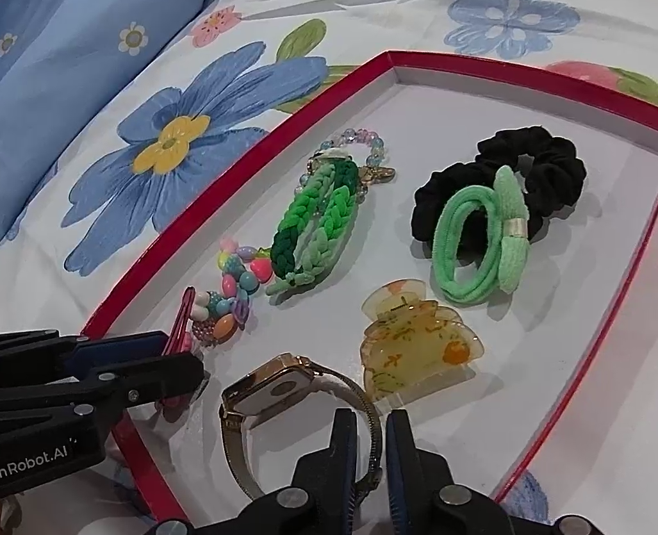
Q1. From the camera's point of view, is the spot at pixel (454, 214) or the spot at pixel (655, 500) farther away?
A1. The spot at pixel (454, 214)

Q2. From the camera's point of view, is the spot at pixel (573, 212) or the spot at pixel (90, 42) farther away?
A2. The spot at pixel (90, 42)

Q3. From the camera's point of view, is the spot at pixel (312, 344) or the spot at pixel (114, 64) farther away?
A3. The spot at pixel (114, 64)

Q4. For this image, determine the depth of the spot at pixel (437, 181). Roughly is fine. Don't use digits.
A4. Seven inches

Q5. Quick check: how far is the spot at pixel (655, 500) from the spot at pixel (573, 212)? Roughly is fine. Don't use digits.
A5. Five inches

